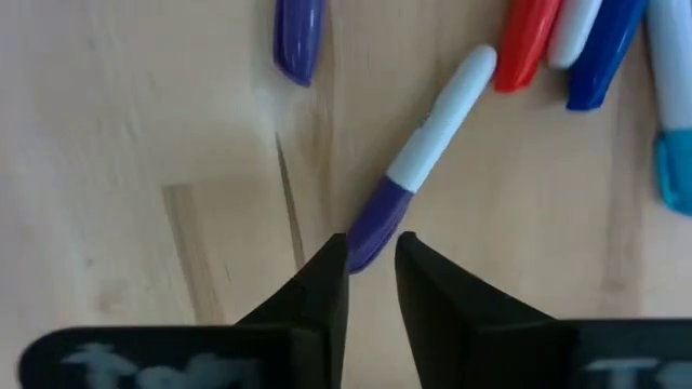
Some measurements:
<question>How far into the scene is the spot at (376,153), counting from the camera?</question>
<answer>Around 12.6cm</answer>
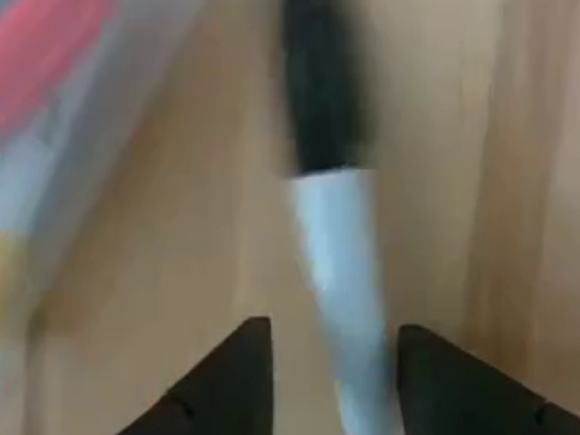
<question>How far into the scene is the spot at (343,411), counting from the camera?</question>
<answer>Around 10.9cm</answer>
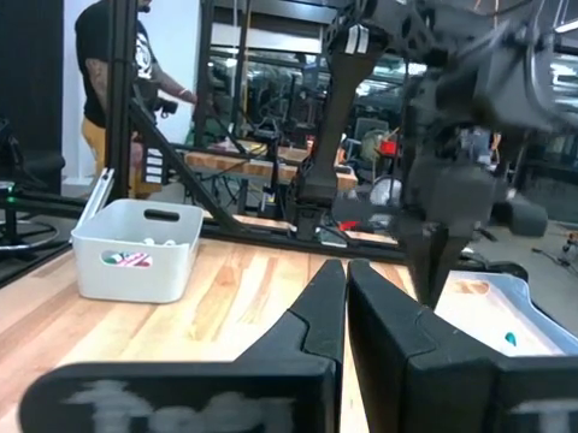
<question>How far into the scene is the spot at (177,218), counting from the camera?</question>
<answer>Around 66.1cm</answer>
